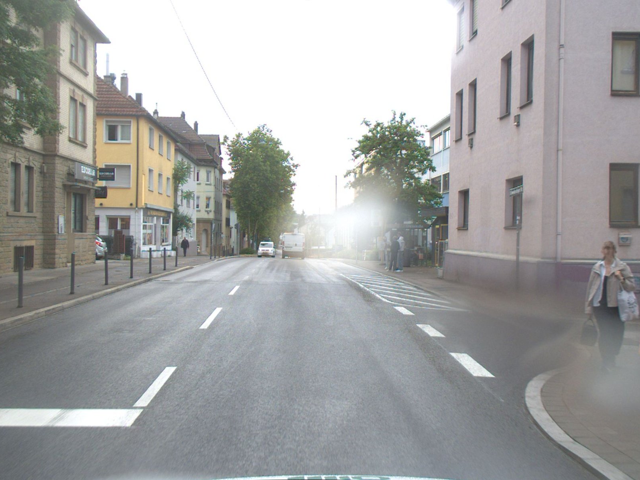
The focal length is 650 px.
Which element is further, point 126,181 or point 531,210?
point 126,181

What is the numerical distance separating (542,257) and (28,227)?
61.8 feet

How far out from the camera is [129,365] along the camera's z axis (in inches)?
297

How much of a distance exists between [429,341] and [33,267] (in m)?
19.7

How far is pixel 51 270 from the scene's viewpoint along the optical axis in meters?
26.0

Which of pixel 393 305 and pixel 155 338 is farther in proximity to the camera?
pixel 393 305

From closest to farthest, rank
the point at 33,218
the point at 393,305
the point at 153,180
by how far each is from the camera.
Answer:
the point at 393,305 < the point at 33,218 < the point at 153,180

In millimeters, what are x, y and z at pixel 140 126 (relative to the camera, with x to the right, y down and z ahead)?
(-11838, -7170, 42331)

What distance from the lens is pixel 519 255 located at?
17425 mm

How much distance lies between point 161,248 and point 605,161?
38.5 metres

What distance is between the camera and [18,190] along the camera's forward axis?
2407cm

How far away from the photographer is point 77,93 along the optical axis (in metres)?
28.7

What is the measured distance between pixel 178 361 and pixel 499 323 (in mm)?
7667

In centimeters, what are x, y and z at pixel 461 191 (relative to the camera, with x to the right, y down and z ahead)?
(522, -173, 2396)

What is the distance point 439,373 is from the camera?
7.71m

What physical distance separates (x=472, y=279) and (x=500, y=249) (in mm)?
2652

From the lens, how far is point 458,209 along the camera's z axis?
24.3 m

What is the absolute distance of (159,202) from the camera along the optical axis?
1890 inches

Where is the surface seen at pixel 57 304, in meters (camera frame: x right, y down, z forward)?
(-5.33, 1.25, 13.00)

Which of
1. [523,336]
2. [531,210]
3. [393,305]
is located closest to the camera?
[523,336]

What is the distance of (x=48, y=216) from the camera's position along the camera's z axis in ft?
86.4

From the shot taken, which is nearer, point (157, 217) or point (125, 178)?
point (125, 178)

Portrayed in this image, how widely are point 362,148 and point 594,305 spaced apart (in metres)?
36.3
